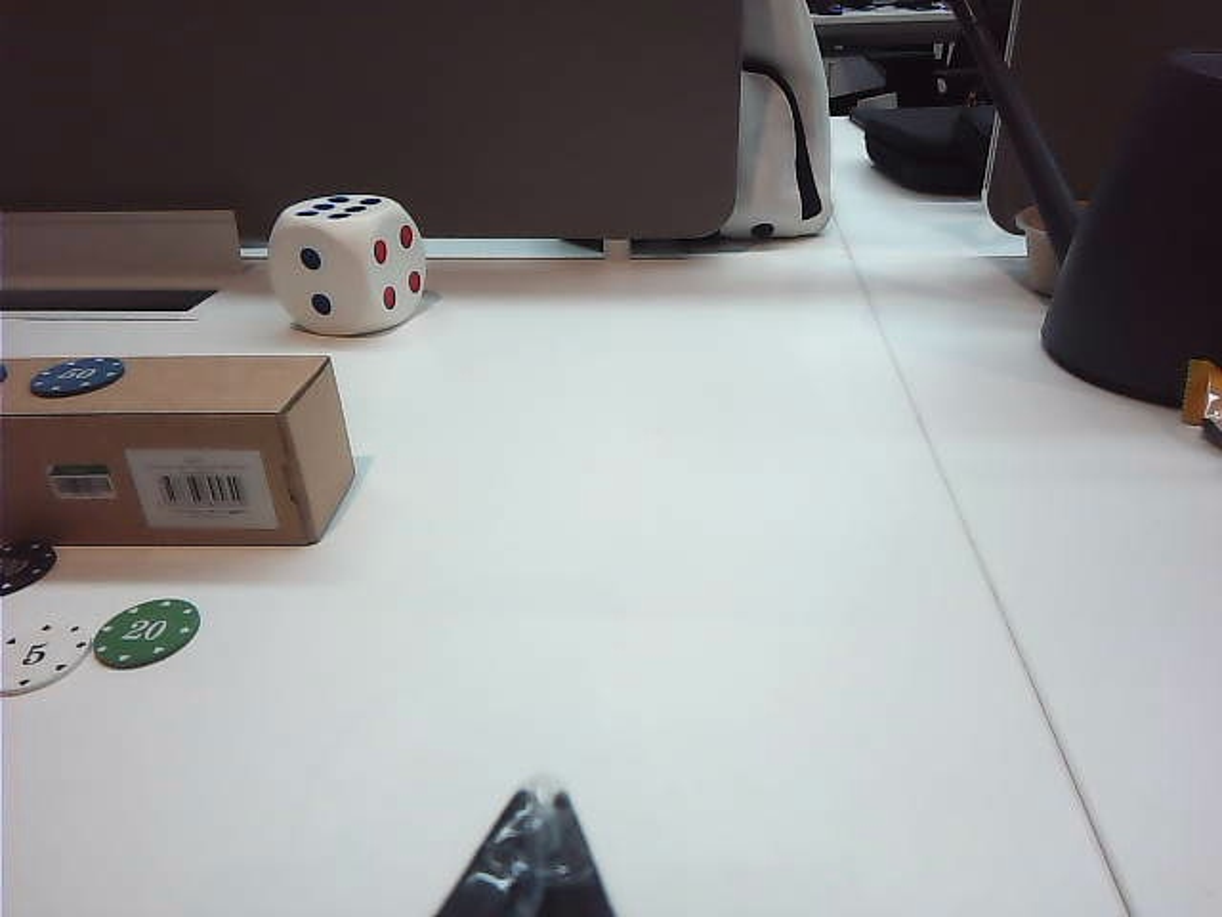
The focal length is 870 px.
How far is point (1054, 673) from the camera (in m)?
0.315
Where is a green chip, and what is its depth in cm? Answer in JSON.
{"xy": [149, 631], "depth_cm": 34.7}
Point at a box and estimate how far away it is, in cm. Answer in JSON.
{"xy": [197, 449], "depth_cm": 37.5}
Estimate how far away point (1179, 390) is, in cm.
48.2
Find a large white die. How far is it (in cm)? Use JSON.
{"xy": [346, 253], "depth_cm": 58.4}
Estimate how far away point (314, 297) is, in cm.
60.8
